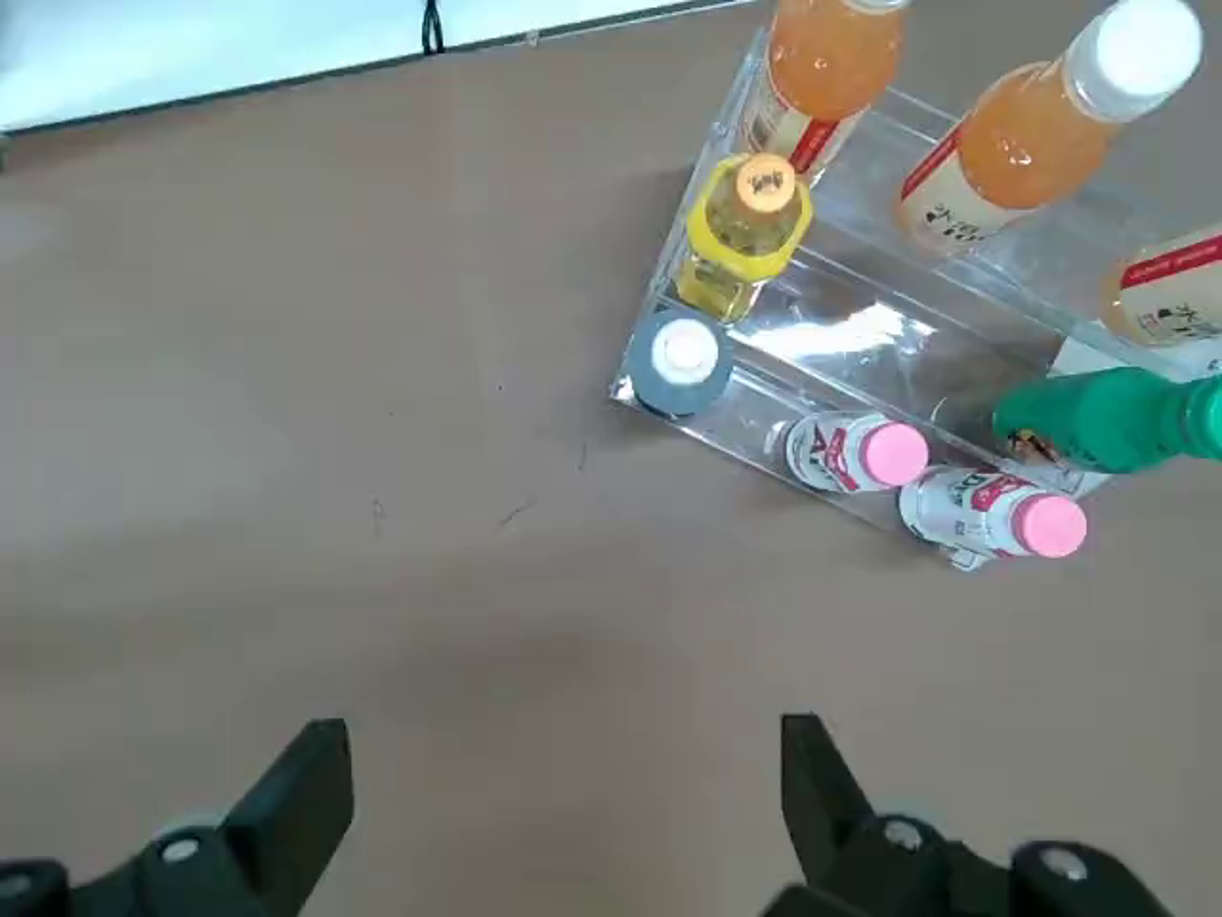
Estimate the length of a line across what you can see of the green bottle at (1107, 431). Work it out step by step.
True size ≈ 5.9 cm
Endpoints: (1107, 371), (1107, 470)
Size in pixels = 470 - 371 = 99 px
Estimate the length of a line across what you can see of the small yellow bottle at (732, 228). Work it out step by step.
True size ≈ 5.8 cm
Endpoints: (694, 207), (787, 260)
Size in pixels = sqrt((787 - 694)^2 + (260 - 207)^2) = 107 px
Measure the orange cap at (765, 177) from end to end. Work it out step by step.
True size ≈ 2.8 cm
Endpoints: (765, 153), (765, 213)
Size in pixels = 213 - 153 = 60 px
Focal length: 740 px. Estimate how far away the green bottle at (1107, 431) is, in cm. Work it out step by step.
Distance from the camera = focal length * true size / size in pixels = 740 * 5.9 / 99 = 44.1 cm
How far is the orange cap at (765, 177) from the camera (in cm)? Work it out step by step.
Distance from the camera = focal length * true size / size in pixels = 740 * 2.8 / 60 = 34.5 cm
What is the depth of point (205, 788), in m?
0.69
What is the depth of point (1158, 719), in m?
0.66
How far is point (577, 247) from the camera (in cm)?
66.0
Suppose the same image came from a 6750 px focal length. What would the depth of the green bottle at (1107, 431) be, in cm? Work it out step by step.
Distance from the camera = focal length * true size / size in pixels = 6750 * 5.9 / 99 = 402.3 cm
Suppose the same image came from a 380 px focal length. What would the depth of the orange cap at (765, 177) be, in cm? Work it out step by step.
Distance from the camera = focal length * true size / size in pixels = 380 * 2.8 / 60 = 17.7 cm
